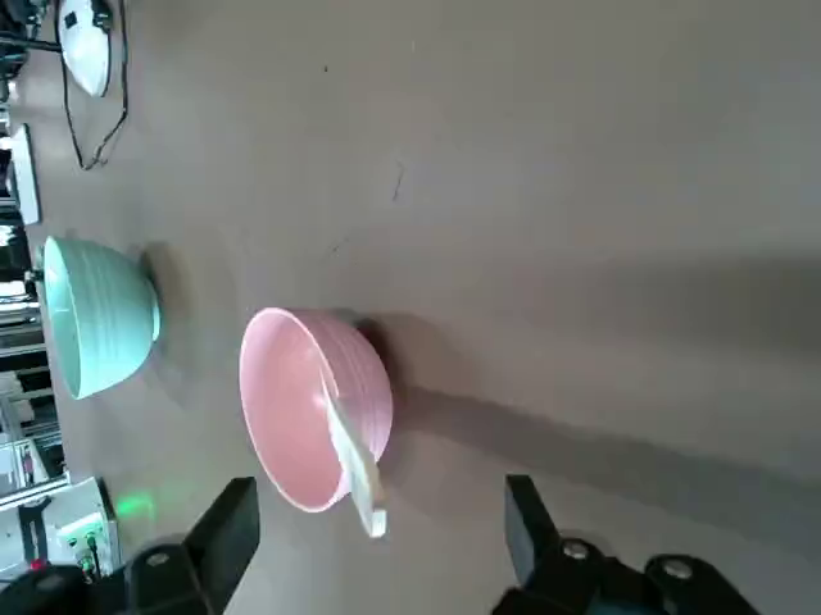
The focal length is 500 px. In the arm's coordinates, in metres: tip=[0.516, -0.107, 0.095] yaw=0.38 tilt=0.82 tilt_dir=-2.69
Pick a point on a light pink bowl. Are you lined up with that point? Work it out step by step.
Light pink bowl: at (289, 346)
Spot straight below the gripper: (384, 483)
Offset right in the image ~ -0.173 m
Offset up in the image ~ 0.002 m
Image right, in the arm's axes = (cos(yaw), sin(yaw)) = (cos(0.38), sin(0.38)) = (0.929, 0.371)
Image up, in the arm's axes = (-sin(yaw), cos(yaw)) = (-0.371, 0.929)
Move = offset right * image right + offset up * image up = -0.173 * (0.929, 0.371) + 0.002 * (-0.371, 0.929) = (-0.161, -0.062) m
Goal = tip + move = (0.516, -0.107) + (-0.161, -0.062) = (0.355, -0.169) m
Length of the move = sqrt((-0.161)**2 + (-0.062)**2) = 0.173 m
Lined up (within 0.02 m)? 0.173 >= 0.02, so no
